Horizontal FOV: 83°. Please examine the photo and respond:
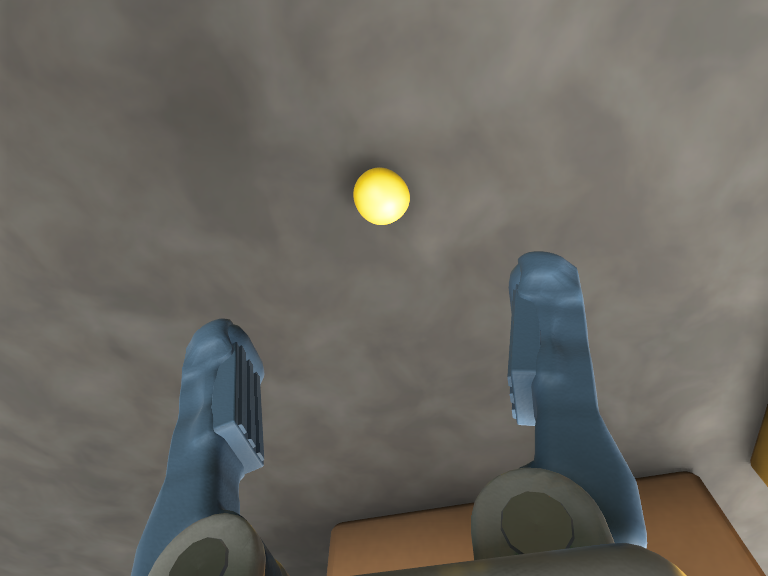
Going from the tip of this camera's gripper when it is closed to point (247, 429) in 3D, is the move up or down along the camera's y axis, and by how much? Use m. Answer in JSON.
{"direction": "down", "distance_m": 0.023}

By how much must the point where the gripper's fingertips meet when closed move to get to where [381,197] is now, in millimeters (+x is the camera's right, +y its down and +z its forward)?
(1, -48, 68)

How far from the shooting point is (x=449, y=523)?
345mm

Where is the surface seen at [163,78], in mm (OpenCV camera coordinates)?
(-94, -90, 185)

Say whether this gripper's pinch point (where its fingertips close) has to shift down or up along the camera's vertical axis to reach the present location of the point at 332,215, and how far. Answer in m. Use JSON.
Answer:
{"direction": "up", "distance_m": 0.045}

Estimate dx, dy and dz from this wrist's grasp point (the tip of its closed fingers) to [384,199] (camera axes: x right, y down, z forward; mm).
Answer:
(2, -47, 68)

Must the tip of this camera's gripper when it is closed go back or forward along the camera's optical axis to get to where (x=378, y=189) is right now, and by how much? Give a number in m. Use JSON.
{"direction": "forward", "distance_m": 0.068}

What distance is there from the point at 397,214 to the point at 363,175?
2.3 cm

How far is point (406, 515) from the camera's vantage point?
0.360 meters

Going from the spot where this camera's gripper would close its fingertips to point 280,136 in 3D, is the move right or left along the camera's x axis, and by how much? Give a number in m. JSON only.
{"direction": "left", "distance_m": 0.046}

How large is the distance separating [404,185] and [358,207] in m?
0.023

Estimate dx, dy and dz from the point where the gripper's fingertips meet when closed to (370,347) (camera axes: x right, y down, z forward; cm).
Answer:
(-0.7, 2.9, 14.4)

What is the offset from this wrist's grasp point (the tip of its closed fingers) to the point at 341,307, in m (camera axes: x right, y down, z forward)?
(-0.023, 0.003, 0.128)

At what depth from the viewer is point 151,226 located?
22.3 centimetres

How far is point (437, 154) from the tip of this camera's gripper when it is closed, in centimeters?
11.0

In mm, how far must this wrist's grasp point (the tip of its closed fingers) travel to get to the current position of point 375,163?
106

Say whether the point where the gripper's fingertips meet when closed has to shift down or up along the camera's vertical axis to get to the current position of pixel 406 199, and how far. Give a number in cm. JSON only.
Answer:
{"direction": "up", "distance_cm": 4.9}

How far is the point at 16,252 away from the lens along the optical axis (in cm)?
23.1

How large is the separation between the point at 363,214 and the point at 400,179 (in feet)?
0.076

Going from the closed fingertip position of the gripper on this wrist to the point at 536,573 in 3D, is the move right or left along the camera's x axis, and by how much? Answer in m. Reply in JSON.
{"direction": "right", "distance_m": 0.016}
